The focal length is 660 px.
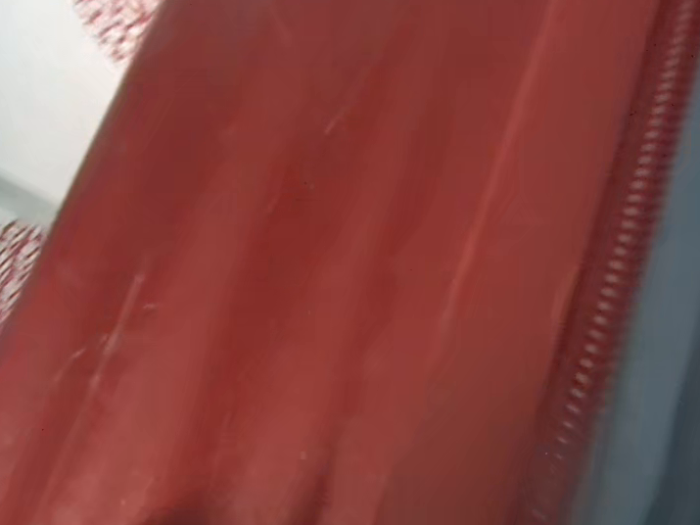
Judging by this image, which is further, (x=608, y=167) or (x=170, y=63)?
(x=170, y=63)

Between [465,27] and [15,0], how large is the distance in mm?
692

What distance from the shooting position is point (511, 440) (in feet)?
0.310

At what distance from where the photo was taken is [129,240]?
4.54 inches

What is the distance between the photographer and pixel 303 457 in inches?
3.92

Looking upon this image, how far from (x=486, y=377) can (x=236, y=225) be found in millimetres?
47

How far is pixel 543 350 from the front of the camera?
0.318 feet

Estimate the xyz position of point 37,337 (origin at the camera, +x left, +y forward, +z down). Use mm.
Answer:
(55, 114, 12)

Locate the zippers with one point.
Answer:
(602, 370)

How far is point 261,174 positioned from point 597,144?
0.180 ft

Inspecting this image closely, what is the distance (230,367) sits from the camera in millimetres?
106

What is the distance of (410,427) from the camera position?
0.321 feet

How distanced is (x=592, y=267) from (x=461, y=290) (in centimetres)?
1.9

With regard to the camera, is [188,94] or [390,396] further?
[188,94]

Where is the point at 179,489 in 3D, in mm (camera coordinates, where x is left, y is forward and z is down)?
(27, 102, 32)

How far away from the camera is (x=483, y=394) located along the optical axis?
0.318 feet

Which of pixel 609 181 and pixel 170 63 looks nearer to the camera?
pixel 609 181

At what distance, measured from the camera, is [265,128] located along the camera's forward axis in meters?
0.116
